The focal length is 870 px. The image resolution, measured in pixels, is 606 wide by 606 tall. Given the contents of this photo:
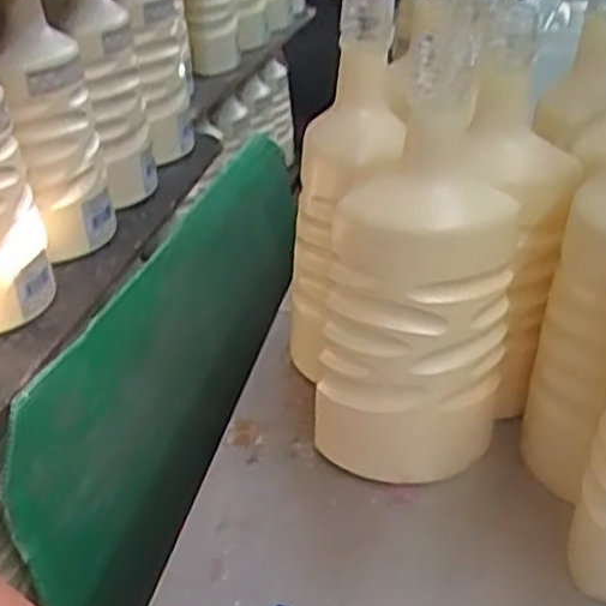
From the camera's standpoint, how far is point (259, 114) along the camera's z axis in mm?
1231

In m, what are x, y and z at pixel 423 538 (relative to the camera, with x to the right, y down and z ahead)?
(0.070, 0.138, 0.503)

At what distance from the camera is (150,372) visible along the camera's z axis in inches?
28.20

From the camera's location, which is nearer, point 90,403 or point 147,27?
point 90,403

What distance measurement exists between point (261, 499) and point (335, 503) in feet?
0.149

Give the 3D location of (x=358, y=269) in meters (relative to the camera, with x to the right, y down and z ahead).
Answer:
(0.029, -0.017, 0.468)

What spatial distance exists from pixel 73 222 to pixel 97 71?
5.08 inches

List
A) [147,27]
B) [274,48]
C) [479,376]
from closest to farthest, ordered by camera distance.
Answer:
[479,376] < [147,27] < [274,48]

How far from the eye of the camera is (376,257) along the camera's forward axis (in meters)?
0.461

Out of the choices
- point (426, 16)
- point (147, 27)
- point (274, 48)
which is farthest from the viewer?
point (274, 48)

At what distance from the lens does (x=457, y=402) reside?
19.70 inches

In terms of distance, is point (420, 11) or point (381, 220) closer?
point (381, 220)

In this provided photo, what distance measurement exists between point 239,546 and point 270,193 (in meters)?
0.505

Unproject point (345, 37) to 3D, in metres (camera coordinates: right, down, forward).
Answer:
(0.023, -0.147, 0.504)

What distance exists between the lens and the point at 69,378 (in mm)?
646

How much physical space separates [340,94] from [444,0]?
102 mm

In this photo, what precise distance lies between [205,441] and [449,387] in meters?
0.257

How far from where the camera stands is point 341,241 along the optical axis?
47.1 cm

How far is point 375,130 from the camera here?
0.509 metres

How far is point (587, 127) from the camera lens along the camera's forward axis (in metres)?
0.557

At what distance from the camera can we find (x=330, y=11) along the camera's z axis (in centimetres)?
119.7

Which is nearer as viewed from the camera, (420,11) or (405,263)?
(405,263)
